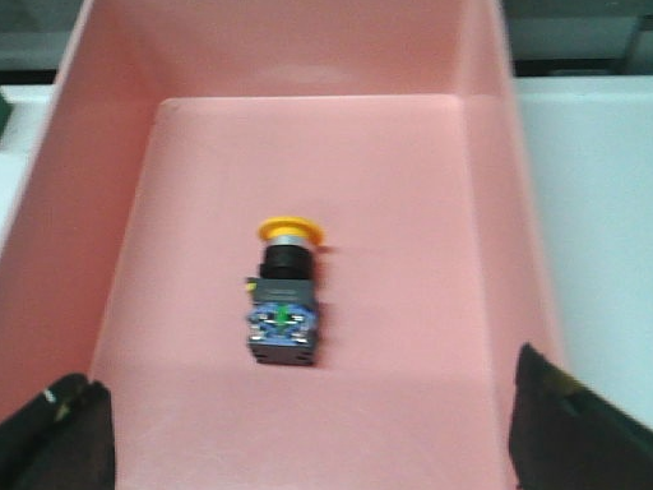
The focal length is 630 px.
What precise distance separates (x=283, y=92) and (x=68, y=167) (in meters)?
0.173

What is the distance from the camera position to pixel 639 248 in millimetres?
375

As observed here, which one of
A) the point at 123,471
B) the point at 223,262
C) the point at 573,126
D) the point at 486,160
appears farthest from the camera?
the point at 573,126

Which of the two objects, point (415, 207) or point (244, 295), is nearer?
point (244, 295)

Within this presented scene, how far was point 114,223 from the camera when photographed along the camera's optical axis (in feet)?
1.249

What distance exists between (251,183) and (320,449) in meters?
0.180

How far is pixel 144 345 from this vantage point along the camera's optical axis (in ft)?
1.160

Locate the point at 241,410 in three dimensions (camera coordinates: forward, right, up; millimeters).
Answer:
(329, -45, -87)

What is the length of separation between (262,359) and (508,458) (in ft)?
0.429

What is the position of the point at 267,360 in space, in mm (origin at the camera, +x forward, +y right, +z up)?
(337, -32, -62)

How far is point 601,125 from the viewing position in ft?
1.397

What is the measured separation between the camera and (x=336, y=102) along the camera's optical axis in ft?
1.471

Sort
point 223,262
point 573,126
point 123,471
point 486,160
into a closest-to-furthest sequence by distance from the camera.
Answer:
point 123,471 < point 486,160 < point 223,262 < point 573,126

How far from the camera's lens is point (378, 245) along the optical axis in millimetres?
383

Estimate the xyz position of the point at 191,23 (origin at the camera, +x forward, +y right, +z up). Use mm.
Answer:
(401, -86, 142)

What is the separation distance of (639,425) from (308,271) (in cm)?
26.0

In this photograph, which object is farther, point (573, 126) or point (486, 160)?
point (573, 126)

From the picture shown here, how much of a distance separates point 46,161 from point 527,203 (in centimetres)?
23.1

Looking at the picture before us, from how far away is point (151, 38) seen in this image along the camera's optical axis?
411 mm

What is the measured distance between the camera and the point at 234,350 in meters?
0.350

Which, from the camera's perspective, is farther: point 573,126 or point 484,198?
point 573,126

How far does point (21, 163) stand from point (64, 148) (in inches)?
5.40

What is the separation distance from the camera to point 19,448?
0.277 feet
